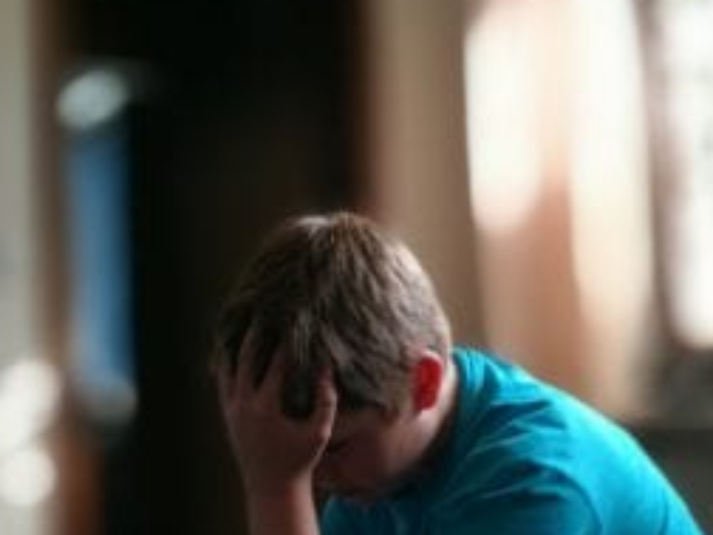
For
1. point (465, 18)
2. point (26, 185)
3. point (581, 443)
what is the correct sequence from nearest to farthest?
point (581, 443) < point (26, 185) < point (465, 18)

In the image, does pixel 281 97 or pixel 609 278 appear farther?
pixel 281 97

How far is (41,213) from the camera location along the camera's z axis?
3.24m

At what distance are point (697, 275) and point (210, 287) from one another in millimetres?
1693

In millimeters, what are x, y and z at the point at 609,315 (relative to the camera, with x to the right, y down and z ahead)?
(626, 119, 3264)

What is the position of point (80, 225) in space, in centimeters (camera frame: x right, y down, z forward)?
(-109, -17, 542)

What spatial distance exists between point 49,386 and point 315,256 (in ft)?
7.29

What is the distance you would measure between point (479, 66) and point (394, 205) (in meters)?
0.45

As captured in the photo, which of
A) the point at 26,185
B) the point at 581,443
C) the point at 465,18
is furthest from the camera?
the point at 465,18

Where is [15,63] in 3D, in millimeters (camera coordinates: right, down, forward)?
(-805, -483, 3243)

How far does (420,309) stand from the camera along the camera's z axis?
1138mm

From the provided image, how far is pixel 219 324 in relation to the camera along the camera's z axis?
1.14 m

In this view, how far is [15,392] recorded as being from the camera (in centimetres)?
317

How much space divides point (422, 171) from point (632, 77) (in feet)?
2.30

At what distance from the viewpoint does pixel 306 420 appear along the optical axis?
1049 millimetres

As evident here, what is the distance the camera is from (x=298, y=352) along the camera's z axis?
1.05m

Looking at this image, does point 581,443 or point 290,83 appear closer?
point 581,443

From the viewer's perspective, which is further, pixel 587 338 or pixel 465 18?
pixel 465 18

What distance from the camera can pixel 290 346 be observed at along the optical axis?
1.06m

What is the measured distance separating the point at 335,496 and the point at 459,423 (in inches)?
5.7

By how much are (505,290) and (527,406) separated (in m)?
2.32

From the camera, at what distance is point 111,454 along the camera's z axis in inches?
192

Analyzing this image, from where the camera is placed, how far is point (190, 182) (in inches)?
180
